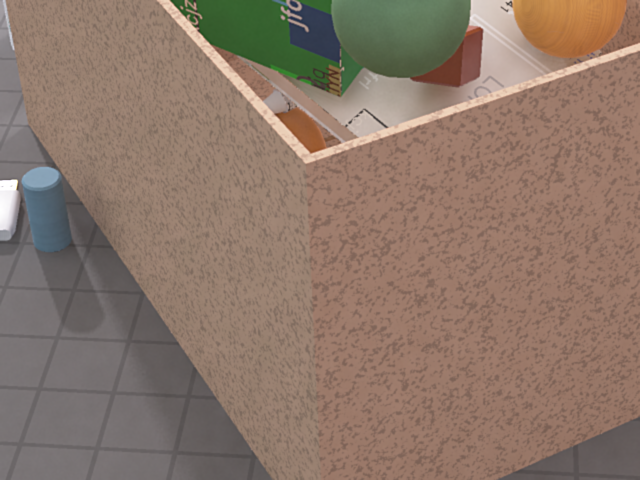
Operator: what depth is pixel (315,198) at
Options: 57 cm | 31 cm
Robot: 57 cm
Operator: What's the as-the-crow-flies distance from the cylinder located at (47,209) to pixel (315,198)?
Options: 120 cm | 32 cm | 62 cm | 231 cm
Robot: 32 cm
Operator: Report the point-to-point distance between pixel (59,4) and pixel (165,258).
Options: 4 cm | 6 cm | 9 cm | 15 cm
Robot: 15 cm
Operator: So how far away from us is pixel (1,37) in this picture?
Options: 162 cm | 106 cm | 69 cm | 248 cm
Robot: 106 cm
Operator: Measured from the camera, is the cylinder located at (47,209) farther than pixel (424,181)?
Options: No | Yes
Robot: Yes
